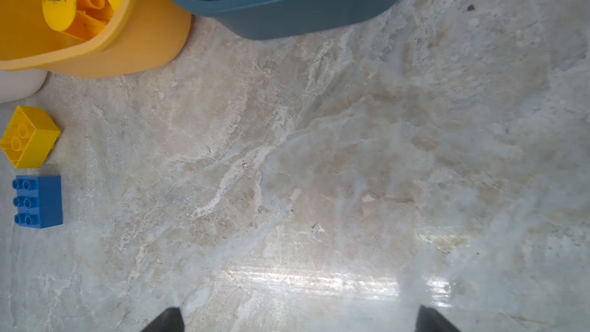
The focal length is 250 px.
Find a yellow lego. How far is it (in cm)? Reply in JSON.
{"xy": [30, 135], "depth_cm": 23.4}
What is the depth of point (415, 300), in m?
0.174
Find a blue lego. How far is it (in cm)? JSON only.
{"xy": [38, 200], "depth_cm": 24.1}
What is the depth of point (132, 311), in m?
0.243
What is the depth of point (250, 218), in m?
0.203
